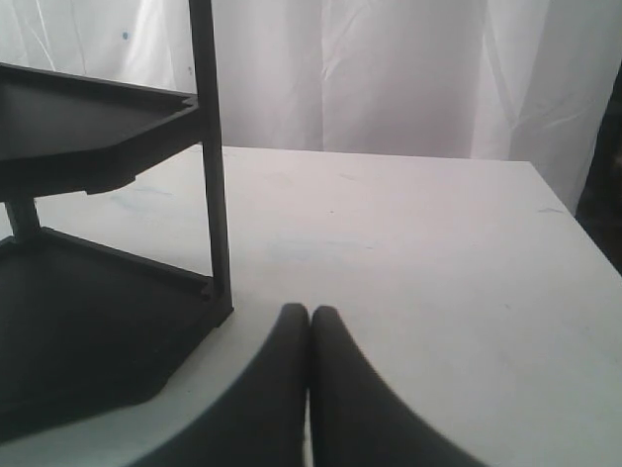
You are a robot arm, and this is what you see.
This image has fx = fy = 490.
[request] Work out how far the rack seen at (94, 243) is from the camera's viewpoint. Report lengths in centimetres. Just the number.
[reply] 46
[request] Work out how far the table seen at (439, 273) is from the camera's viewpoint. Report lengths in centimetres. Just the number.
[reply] 45
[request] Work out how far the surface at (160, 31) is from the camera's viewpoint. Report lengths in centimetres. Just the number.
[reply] 68
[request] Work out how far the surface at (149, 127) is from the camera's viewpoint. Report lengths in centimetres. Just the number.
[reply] 26
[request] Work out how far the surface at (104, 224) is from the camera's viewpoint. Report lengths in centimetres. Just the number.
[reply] 53
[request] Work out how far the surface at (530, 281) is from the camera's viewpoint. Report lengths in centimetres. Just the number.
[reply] 44
